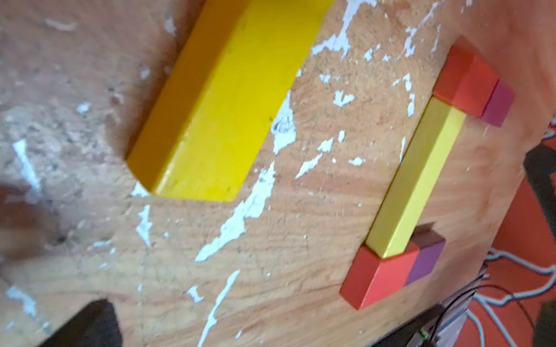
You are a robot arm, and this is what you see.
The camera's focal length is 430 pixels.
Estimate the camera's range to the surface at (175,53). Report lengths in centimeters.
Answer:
The surface at (175,53) sits about 10.7 cm away.
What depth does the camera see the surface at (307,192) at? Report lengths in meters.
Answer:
Somewhere near 0.184 m.
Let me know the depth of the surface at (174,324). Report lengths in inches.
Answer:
Depth: 6.4 in.
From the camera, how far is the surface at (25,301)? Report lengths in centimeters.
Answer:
Roughly 11.7 cm from the viewpoint.
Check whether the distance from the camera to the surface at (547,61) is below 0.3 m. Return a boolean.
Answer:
false
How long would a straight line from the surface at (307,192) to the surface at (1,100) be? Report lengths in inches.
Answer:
Somewhere around 4.7 in.
